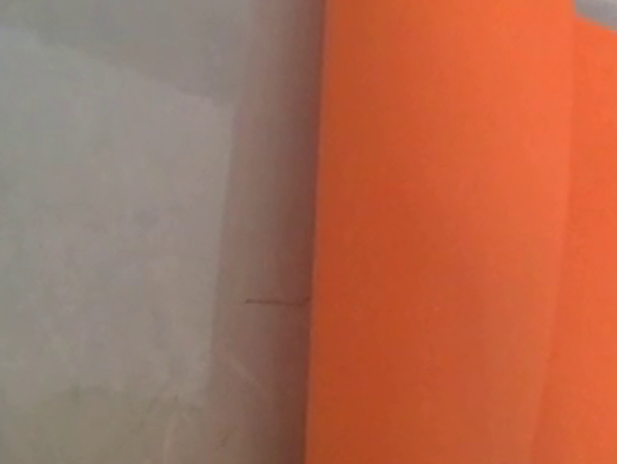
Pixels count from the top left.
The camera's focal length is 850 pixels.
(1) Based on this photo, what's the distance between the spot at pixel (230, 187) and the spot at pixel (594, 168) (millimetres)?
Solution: 51
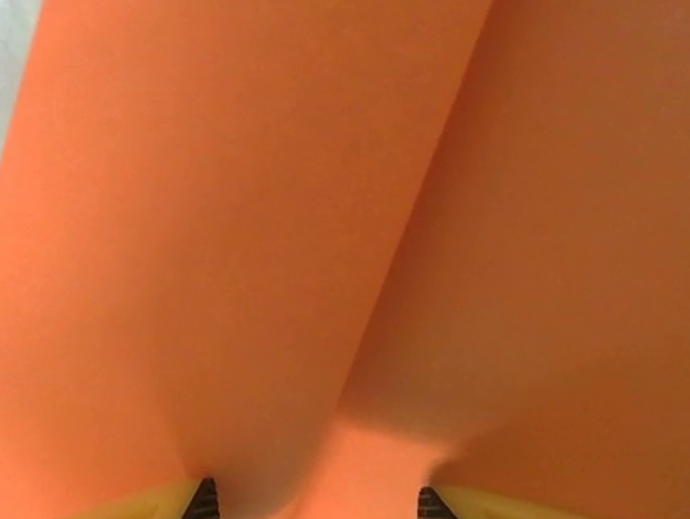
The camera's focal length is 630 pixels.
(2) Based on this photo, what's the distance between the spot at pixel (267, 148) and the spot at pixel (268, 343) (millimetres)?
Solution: 27
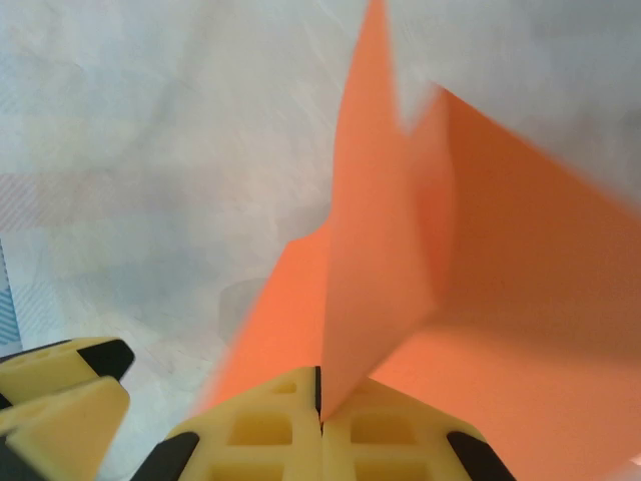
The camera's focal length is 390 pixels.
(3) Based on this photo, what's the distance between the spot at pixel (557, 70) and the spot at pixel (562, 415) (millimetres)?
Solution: 89
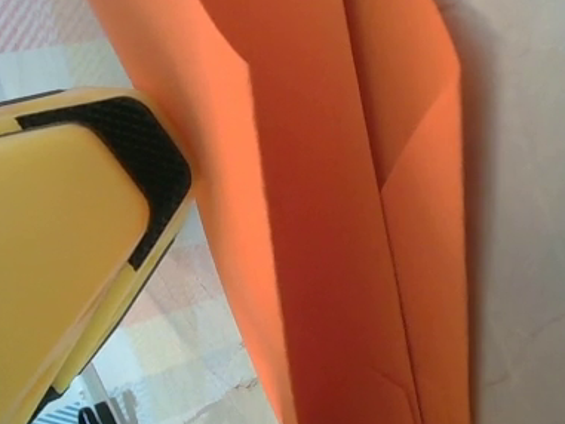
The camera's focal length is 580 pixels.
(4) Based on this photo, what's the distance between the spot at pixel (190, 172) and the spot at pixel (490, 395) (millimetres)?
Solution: 53
